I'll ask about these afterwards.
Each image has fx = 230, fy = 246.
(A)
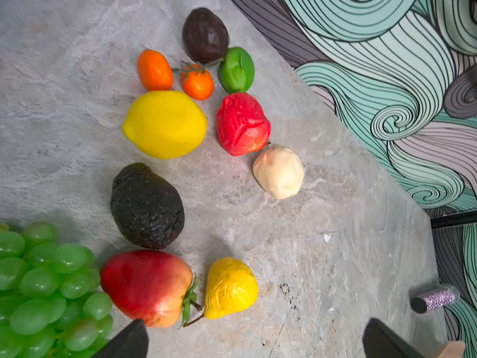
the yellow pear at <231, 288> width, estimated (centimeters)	5.4
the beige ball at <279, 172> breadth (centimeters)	7.5
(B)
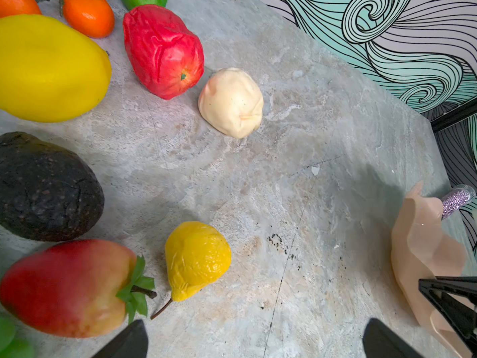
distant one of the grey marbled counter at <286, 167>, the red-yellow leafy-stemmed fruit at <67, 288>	grey marbled counter
